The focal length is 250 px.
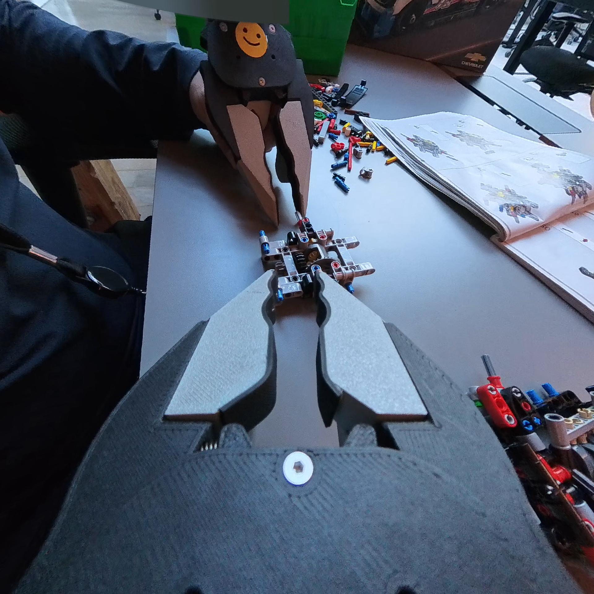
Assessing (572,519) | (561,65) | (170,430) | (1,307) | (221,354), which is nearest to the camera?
(170,430)

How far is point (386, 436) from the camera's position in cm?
6.1

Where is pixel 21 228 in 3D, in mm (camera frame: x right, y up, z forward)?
(-210, 52, 190)

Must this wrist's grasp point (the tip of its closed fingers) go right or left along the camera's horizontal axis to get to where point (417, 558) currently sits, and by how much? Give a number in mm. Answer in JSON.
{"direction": "right", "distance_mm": 19}

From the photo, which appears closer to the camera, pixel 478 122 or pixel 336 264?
pixel 336 264

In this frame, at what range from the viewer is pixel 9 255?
6.63 inches

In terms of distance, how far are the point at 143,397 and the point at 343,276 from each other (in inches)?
5.99

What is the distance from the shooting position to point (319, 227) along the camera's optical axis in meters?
0.252

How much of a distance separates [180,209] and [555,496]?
326mm

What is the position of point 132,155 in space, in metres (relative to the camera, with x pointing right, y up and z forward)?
(-0.226, 0.195, 0.343)

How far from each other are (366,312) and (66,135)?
0.425 meters

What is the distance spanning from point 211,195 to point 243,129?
7.9 cm

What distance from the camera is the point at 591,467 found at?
12.8cm

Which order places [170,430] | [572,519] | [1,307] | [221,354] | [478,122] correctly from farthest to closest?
[478,122] → [1,307] → [572,519] → [221,354] → [170,430]

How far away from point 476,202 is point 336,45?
1.316ft

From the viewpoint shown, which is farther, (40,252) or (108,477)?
(40,252)

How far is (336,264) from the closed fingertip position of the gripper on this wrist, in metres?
0.054

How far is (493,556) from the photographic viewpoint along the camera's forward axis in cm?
4.0

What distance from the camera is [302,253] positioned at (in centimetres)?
20.6

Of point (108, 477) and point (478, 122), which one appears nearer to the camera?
point (108, 477)

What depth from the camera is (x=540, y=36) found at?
111.35 inches

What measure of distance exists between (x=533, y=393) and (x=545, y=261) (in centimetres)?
15.0

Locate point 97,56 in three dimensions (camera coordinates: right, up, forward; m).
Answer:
(-0.203, 0.245, 0.254)

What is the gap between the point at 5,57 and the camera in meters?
0.251

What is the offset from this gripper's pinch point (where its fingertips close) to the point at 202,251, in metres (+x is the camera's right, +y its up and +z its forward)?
(-0.084, 0.026, 0.069)

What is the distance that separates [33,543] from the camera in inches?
7.36

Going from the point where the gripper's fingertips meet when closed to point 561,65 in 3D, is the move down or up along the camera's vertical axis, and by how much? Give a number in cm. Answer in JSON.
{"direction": "up", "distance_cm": 141.1}
